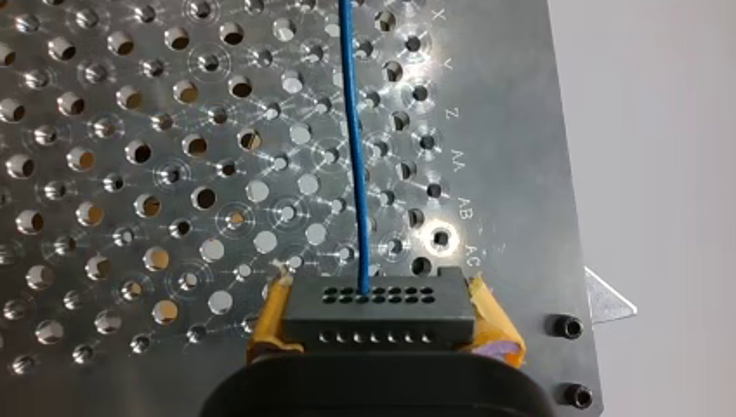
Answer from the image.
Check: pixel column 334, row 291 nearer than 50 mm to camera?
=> Nope
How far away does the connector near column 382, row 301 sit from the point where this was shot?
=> 11.0 cm
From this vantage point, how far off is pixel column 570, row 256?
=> 22.5 cm
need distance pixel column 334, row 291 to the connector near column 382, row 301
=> 1.2 cm
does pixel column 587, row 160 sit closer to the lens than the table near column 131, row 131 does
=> Nope
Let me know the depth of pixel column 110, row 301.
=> 19.3 cm
